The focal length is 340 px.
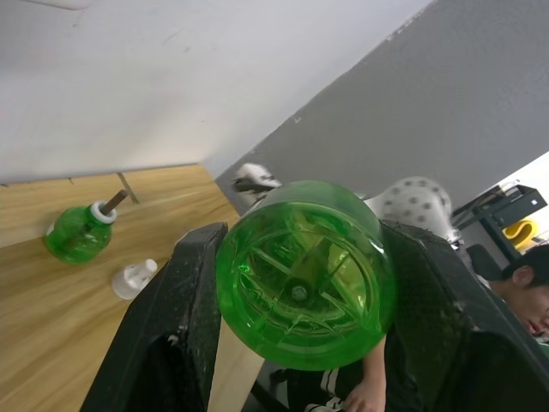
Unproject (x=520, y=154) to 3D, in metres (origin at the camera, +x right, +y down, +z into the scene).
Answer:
(0.518, -0.103, 0.698)

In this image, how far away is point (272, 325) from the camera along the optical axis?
0.086 meters

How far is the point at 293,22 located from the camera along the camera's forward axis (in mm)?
377

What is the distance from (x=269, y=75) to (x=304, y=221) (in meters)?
0.426

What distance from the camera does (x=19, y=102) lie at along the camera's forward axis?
23.9 cm

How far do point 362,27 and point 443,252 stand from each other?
0.562 meters

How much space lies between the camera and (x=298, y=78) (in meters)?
0.559

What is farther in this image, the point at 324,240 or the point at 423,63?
the point at 423,63

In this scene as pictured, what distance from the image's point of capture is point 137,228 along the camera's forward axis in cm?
37.7

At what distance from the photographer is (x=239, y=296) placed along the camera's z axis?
0.284ft

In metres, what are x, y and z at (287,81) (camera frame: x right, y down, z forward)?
(0.024, -0.194, 0.541)

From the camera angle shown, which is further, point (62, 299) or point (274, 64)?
point (274, 64)

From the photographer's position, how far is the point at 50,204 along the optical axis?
12.31 inches

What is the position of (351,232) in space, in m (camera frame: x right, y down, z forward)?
(0.018, 0.007, 0.077)

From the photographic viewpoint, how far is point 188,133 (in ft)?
1.563

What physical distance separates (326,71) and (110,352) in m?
0.632

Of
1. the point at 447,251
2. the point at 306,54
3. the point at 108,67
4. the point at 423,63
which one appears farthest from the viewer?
the point at 423,63

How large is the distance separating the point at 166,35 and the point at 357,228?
25.9 centimetres

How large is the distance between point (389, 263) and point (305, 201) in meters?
0.025

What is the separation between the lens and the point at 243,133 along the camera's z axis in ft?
2.136

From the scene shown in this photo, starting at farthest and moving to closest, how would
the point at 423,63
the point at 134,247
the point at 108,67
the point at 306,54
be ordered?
the point at 423,63 > the point at 306,54 > the point at 134,247 > the point at 108,67

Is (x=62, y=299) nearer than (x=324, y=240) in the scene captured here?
No

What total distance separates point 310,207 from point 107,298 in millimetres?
279
